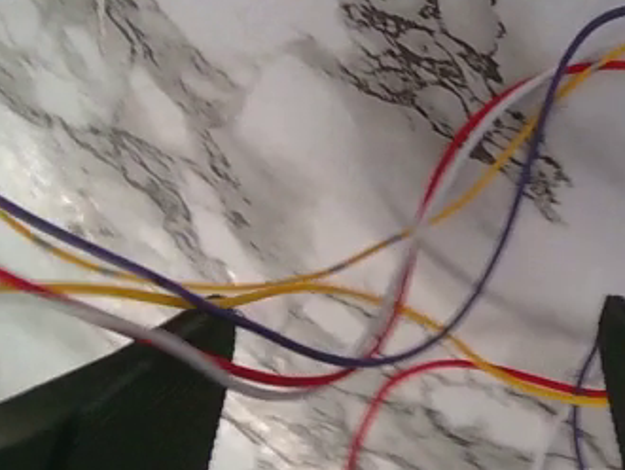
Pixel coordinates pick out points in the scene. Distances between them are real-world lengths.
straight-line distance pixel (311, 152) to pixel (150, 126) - 4 cm
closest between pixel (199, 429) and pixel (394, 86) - Pixel (199, 429)
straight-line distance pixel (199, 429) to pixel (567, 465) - 11 cm
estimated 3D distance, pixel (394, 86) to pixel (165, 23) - 6 cm
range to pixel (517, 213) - 17 cm
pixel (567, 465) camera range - 19 cm
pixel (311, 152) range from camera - 18 cm
